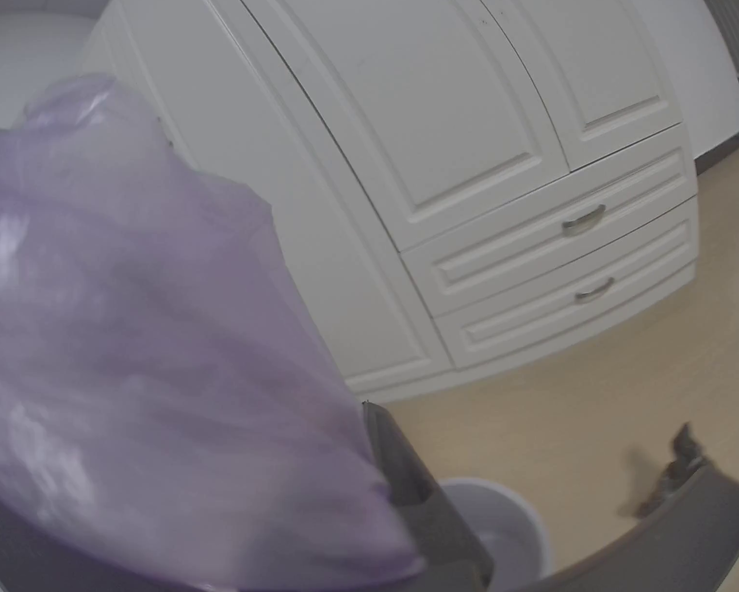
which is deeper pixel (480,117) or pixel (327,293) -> pixel (327,293)
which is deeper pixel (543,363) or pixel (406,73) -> pixel (543,363)
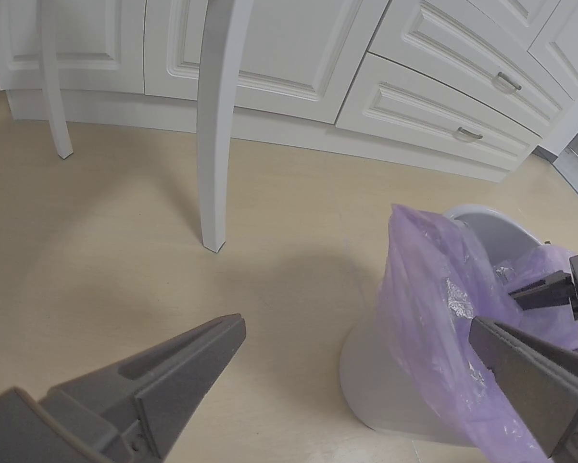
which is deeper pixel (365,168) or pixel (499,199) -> pixel (499,199)
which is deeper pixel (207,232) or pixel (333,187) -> pixel (333,187)
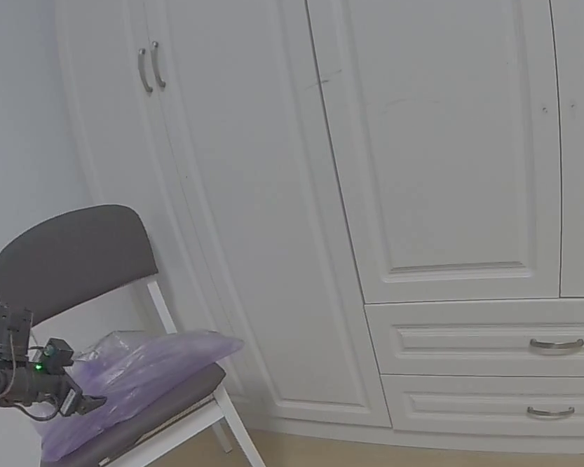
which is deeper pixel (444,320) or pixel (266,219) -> pixel (266,219)
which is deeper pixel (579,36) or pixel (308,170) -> pixel (308,170)
